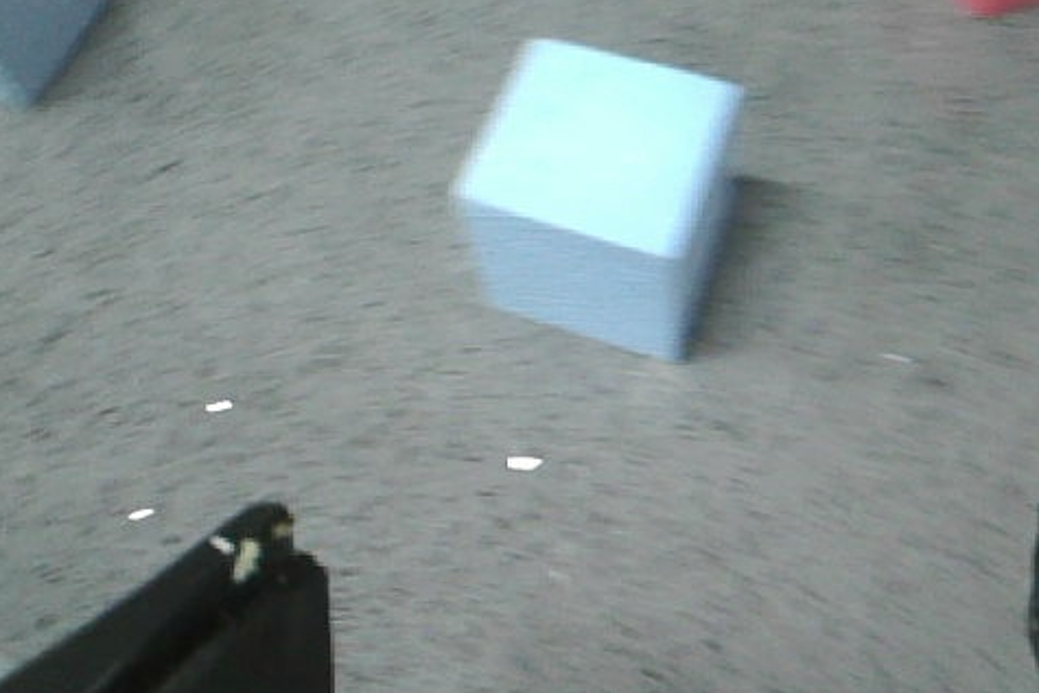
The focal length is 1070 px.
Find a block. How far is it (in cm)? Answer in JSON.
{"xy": [596, 184], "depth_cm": 27.8}
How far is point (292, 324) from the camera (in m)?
0.321
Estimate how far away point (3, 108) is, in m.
0.366
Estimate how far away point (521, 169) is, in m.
0.280
